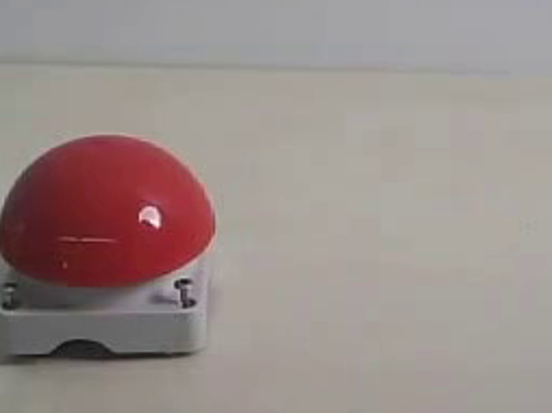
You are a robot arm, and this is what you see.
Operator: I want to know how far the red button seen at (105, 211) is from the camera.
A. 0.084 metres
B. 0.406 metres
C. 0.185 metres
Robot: B
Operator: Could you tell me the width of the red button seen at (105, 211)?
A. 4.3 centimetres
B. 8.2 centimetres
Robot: B
